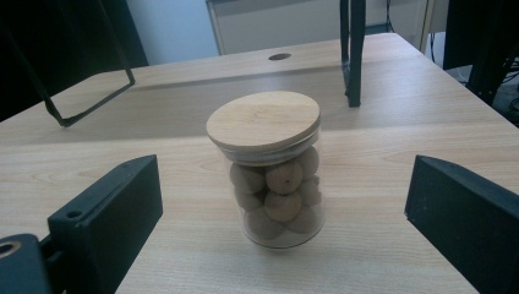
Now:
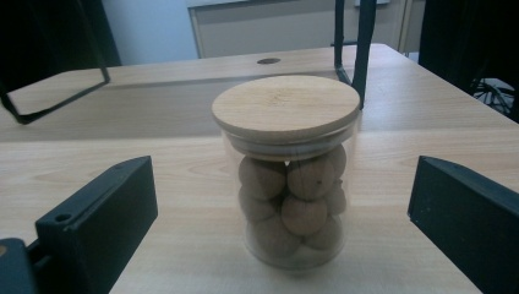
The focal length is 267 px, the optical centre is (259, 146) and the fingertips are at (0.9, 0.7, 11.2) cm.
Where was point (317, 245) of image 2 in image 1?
[296, 229]
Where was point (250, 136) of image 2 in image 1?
[231, 149]
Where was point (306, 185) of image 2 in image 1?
[278, 183]
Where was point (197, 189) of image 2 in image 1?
[207, 183]
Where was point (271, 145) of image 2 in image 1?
[247, 155]
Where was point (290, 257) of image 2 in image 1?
[275, 239]
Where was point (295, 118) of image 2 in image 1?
[265, 134]
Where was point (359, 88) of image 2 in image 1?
[354, 88]
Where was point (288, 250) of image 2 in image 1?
[271, 233]
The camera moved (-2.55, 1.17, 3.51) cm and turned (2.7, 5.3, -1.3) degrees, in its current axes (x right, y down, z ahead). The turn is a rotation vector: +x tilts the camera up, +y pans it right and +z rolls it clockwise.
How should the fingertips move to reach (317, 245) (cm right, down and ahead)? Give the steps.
Same point in image 1: (296, 229)
Lens distortion: small
Without the rotation = (296, 229) rotated by (-2.7, -5.3, 1.3) degrees = (269, 243)
Disparity in x = 269 - 317 = -48 px
Pixels from centre = 269 - 259 = 10 px
Depth = (focal length * move right - pixels from centre * move ahead) / disparity = (267 * (-2.55) - 10 * 3.51) / (-48) = (-680.85 - 35.1) / (-48) = -715.95 / (-48) = 14.9 cm
Right of the camera = (x - centre x) * depth / focal length = (317 - 259) * 14.9 / 267 = 3.2 cm
Down from the camera = (y - centre y) * depth / focal length = (245 - 146) * 14.9 / 267 = 5.5 cm
From the fingertips = (right, down, depth) - fingertips = (3.2, 5.5, 14.9) - (0.9, 0.7, 11.2) = (2.3, 4.8, 3.7) cm
If I closed now, would that point be between the fingertips? no
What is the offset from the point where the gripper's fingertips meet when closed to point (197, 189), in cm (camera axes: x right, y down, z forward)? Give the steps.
Same point in image 1: (207, 183)
Lens distortion: small
Without the rotation = (207, 183) rotated by (-2.7, -5.3, 1.3) degrees = (179, 195)
Disparity in x = 179 - 197 = -18 px
Pixels from centre = 179 - 259 = -80 px
Depth = (focal length * move right - pixels from centre * move ahead) / disparity = (267 * (-2.55) - (-80) * 3.51) / (-18) = (-680.85 - (-280.8)) / (-18) = -400.05 / (-18) = 22.2 cm
Right of the camera = (x - centre x) * depth / focal length = (197 - 259) * 22.2 / 267 = -5.2 cm
Down from the camera = (y - centre y) * depth / focal length = (189 - 146) * 22.2 / 267 = 3.6 cm
From the fingertips = (right, down, depth) - fingertips = (-5.2, 3.6, 22.2) - (0.9, 0.7, 11.2) = (-6.1, 2.9, 11.0) cm
If I closed now, would that point be between the fingertips? no
